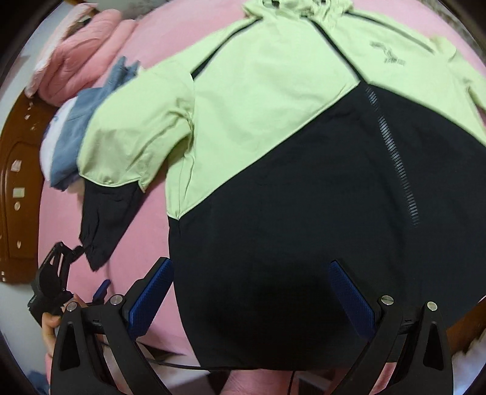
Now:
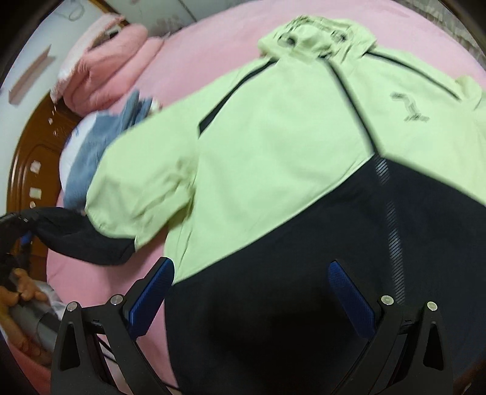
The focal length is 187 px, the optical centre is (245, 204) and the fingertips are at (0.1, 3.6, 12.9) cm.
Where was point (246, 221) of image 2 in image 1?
[252, 140]
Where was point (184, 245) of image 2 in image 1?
[188, 176]
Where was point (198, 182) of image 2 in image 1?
[195, 118]
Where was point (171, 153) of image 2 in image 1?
[166, 97]
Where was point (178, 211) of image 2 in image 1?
[179, 141]
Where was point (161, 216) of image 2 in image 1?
[162, 149]
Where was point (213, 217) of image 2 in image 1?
[216, 143]
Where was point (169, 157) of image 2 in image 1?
[164, 100]
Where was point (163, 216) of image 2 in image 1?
[164, 149]
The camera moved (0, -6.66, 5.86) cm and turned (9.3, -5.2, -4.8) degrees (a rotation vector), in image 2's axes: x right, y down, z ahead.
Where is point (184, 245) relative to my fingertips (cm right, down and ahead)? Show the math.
Match in image 1: (188, 176)
Lens distortion: too large to triangulate
Estimated depth ~ 29.7 cm
Right of the camera ~ -10.2 cm
Down from the camera ~ 6.9 cm
From the fingertips = (right, down, depth) - fingertips = (-10.2, 6.9, 29.7) - (0.1, 3.6, 12.9) = (-10.3, 3.3, 16.8) cm
Would closing now pinch that exact spot? no
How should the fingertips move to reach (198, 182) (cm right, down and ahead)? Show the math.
Match in image 1: (195, 118)
Lens distortion: too large to triangulate
Estimated depth ~ 31.8 cm
Right of the camera = (x - centre x) * depth / focal length = (198 - 245) * 31.8 / 187 = -8.0 cm
Down from the camera = (y - centre y) * depth / focal length = (182 - 204) * 31.8 / 187 = -3.7 cm
From the fingertips = (right, down, depth) - fingertips = (-8.0, -3.7, 31.8) - (0.1, 3.6, 12.9) = (-8.1, -7.3, 18.9) cm
Would closing now pinch that exact spot? no
